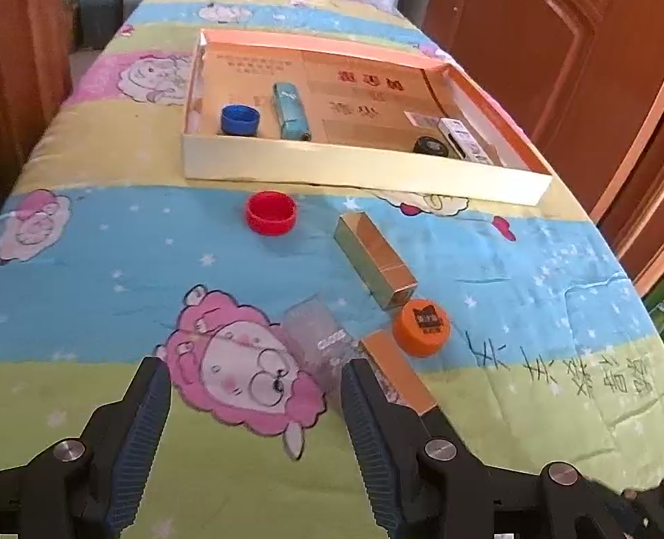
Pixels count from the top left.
<question>Work out how far the teal lighter near (289,111) is from the camera's viewpoint. [cm]</question>
<answer>32.1</answer>
<question>How far away does the blue cap near (239,119) sit from the point where this was shot (cm)?</question>
<answer>31.2</answer>
<question>Hey, which is nearer the camera, pixel (561,107) or the small white box near (462,137)?</question>
<answer>small white box near (462,137)</answer>
<question>Which is nearer in depth, the black cap near (429,145) or the gold box near (374,259)?</question>
<answer>gold box</answer>
<question>What's the range from the camera to the red cap near (272,212) (cm)?</question>
<answer>25.5</answer>
<question>Would you say the orange cap near (420,326) is behind the shallow cardboard tray near (362,180), depth-wise, from the camera's view? Reply YES or NO.</question>
<answer>NO</answer>
<question>I want the depth gap: how far behind pixel (339,471) is pixel (104,64) (cm)?</question>
<answer>19.6</answer>
<question>Determine whether pixel (50,100) is located at a distance greater than 10 centimeters from the camera. Reply YES or NO.</question>
<answer>YES</answer>
